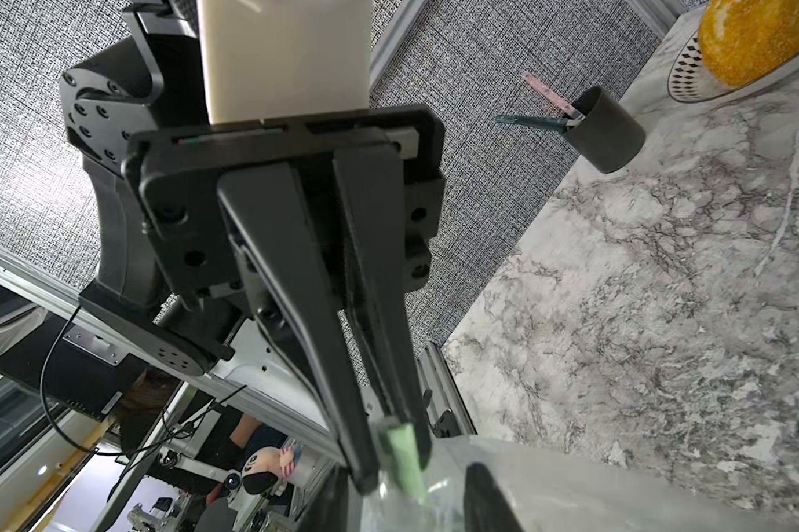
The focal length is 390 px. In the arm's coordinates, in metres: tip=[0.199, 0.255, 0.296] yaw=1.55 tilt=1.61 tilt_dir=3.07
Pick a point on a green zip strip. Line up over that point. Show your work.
Green zip strip: at (402, 450)
Where the gripper would land: (411, 491)
Gap right in the picture ≈ 0.008 m (as if seen from straight overhead; perspective puts the point's pixel left of the landing spot)
Gap up in the picture ≈ 0.001 m
Picture right, in the arm's axes = (cos(yaw), sin(yaw)) = (cos(1.55), sin(1.55)) = (0.021, 1.000)
Picture up, in the arm's axes = (-sin(yaw), cos(yaw)) = (-1.000, 0.021)
Move = gap right × picture right + gap up × picture up = 0.008 × (0.021, 1.000) + 0.001 × (-1.000, 0.021) = (-0.001, 0.008) m
Target = tip + move = (0.199, 0.255) + (-0.001, 0.008) = (0.198, 0.263) m
Distance to move = √((-0.001)² + 0.008²) = 0.008 m
Lined up to begin with (within 0.02 m)? 0.008 < 0.02, so yes
